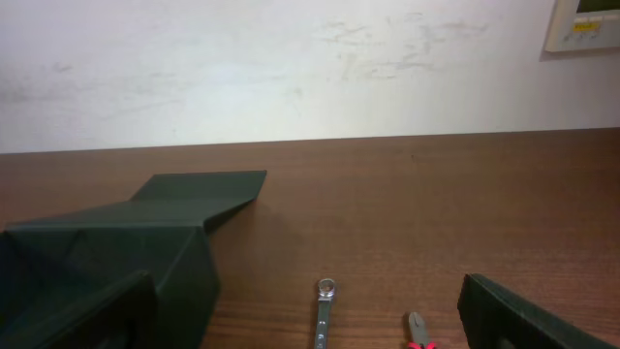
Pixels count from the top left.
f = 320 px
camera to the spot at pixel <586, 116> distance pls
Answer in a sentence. The depth is 575 millimetres.
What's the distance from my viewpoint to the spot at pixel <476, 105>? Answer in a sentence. It's about 585 millimetres away.
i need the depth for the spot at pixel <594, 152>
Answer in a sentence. The camera is 511 millimetres from the spot at pixel <594, 152>.
